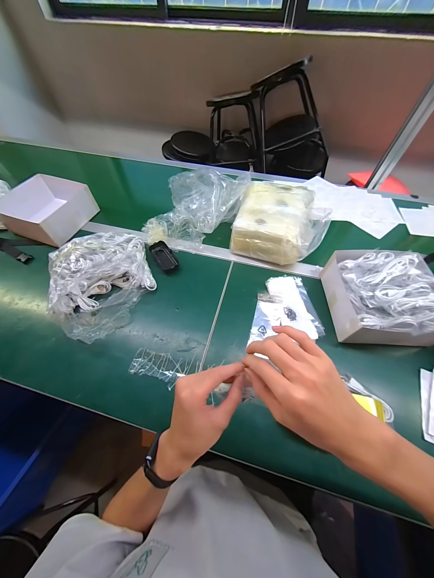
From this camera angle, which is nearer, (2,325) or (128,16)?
(2,325)

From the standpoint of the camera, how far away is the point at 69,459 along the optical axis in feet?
3.50

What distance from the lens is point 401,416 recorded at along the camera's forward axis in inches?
16.14

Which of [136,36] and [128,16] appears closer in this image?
[128,16]

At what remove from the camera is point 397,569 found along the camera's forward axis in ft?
2.26

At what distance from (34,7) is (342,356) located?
8.033 feet

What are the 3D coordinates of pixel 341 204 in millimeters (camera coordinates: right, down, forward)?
(441, -300, 745)

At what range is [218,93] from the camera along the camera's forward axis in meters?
2.08

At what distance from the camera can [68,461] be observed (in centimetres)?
106.4

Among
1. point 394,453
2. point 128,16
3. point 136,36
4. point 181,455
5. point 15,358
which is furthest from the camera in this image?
point 136,36

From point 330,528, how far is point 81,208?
1.57 m

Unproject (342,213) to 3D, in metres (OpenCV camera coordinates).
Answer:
(0.432, -0.260, 0.728)

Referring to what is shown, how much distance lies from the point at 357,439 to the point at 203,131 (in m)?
2.85

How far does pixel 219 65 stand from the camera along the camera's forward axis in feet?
6.35

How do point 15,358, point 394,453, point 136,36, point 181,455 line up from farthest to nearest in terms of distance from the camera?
1. point 136,36
2. point 15,358
3. point 181,455
4. point 394,453

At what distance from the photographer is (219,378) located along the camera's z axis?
24.9 centimetres

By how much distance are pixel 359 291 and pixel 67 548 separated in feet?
2.00

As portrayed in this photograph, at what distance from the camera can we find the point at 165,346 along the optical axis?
48.8 cm

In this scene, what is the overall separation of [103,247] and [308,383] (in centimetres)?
55.7

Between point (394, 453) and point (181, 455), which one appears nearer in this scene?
point (394, 453)

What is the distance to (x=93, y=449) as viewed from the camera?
3.798 ft

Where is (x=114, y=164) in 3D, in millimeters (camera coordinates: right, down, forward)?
(-1006, -1217, 2066)

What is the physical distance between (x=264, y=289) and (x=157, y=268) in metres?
0.31
